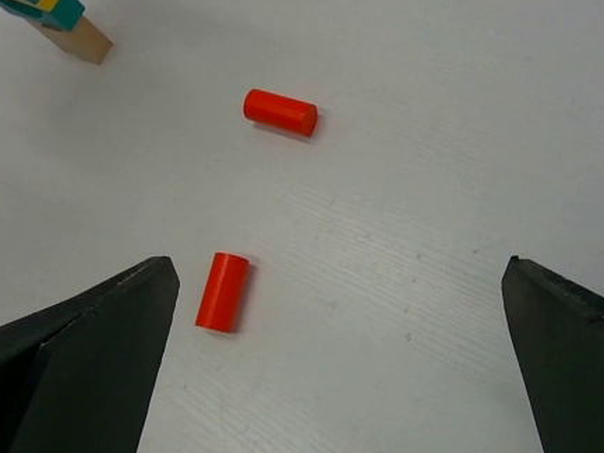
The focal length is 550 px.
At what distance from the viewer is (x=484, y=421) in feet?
1.018

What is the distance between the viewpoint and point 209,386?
368mm

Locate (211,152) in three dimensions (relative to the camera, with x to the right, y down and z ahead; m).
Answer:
(-0.068, -0.056, 0.420)

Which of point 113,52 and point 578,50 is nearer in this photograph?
point 578,50

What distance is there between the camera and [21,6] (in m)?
0.431

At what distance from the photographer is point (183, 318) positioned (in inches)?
15.28

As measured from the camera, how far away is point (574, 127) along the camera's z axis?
339mm

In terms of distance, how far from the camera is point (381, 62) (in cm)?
39.6

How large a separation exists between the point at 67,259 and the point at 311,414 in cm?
22.5

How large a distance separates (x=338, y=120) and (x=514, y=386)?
0.210 m

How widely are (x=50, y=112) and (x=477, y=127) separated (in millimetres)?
360

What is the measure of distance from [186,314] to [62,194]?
157 millimetres

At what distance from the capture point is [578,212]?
32.4cm

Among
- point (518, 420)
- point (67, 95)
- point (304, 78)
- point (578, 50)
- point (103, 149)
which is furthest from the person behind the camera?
point (67, 95)

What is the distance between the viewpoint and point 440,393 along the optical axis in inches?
12.69

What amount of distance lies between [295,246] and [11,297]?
0.232 metres

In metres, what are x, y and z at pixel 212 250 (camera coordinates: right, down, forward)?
(-0.063, 0.016, 0.396)

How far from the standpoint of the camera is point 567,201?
32.8cm

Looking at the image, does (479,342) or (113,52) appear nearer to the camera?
(479,342)

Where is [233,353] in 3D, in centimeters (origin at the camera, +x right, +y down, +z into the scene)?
(-4.4, 8.3, 37.0)

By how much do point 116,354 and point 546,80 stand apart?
0.335 metres

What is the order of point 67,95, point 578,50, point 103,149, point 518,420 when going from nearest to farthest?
point 518,420 → point 578,50 → point 103,149 → point 67,95

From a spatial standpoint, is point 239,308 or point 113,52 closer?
point 239,308
